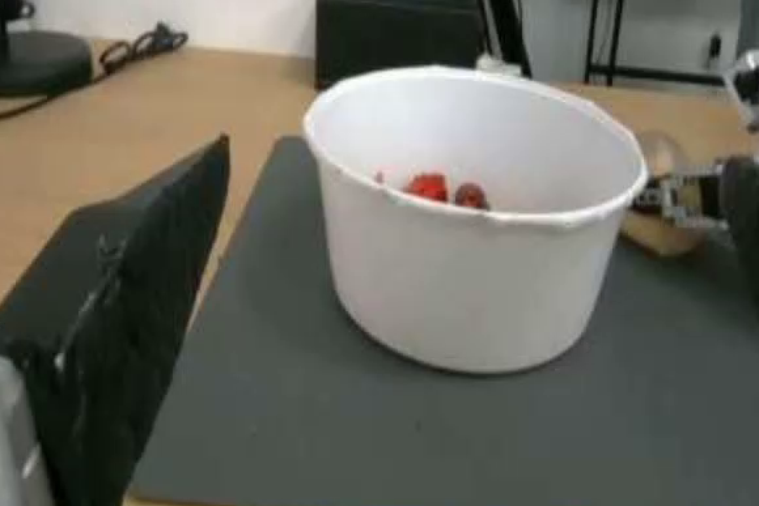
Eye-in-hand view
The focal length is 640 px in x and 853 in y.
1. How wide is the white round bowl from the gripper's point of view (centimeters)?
roughly 18.9 centimetres
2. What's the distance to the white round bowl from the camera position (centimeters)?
roughly 37.0 centimetres
